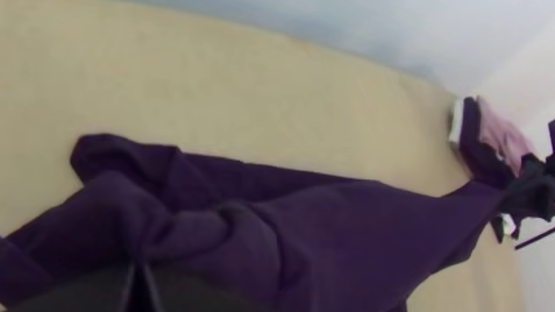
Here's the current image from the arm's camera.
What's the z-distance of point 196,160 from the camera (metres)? 0.413 m, roughly.
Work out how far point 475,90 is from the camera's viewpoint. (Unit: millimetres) Depth: 1300 mm.
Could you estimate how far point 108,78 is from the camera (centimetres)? It's about 43.1 cm away.
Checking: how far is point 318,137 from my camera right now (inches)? The depth is 23.3 in.
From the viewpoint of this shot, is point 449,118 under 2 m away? yes
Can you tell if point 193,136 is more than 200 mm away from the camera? yes
